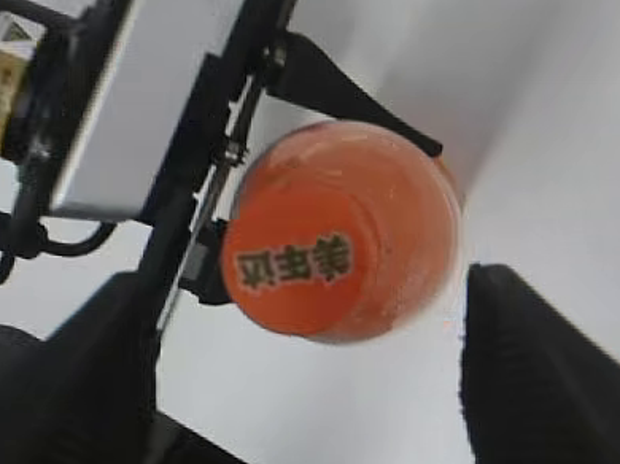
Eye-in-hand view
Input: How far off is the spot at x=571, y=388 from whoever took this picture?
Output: 0.08 m
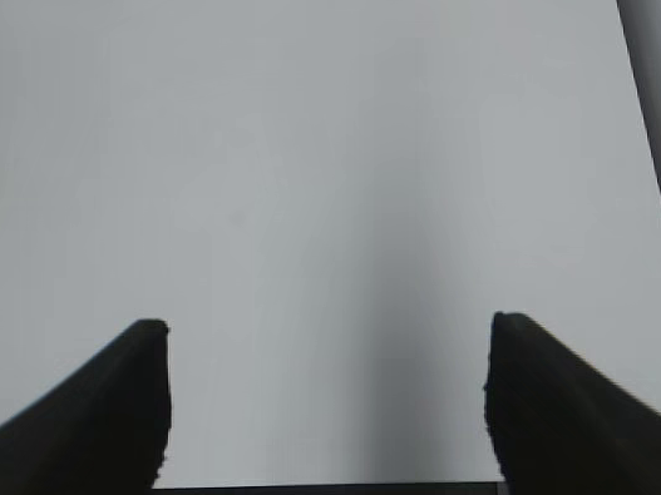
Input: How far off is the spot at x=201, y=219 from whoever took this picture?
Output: 0.45 m
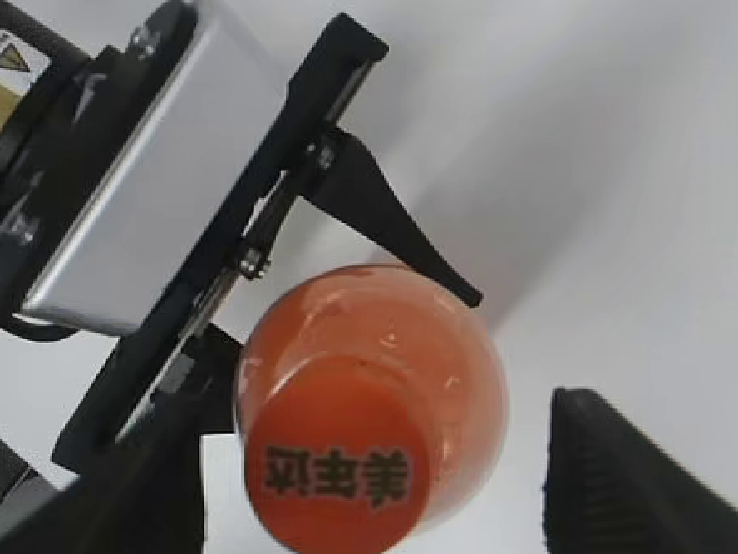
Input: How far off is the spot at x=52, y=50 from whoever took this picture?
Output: 0.22 m
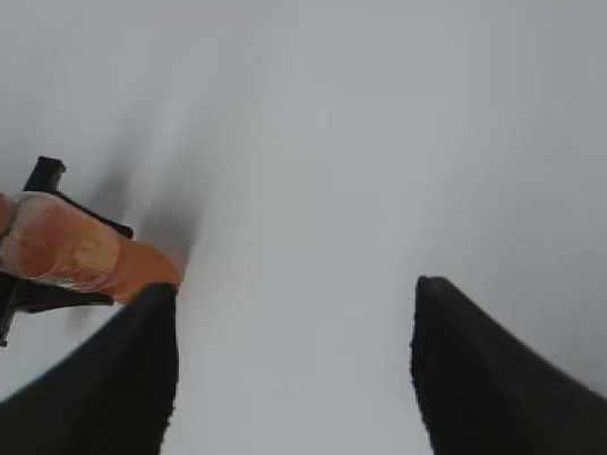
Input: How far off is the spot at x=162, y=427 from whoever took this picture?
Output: 0.11 m
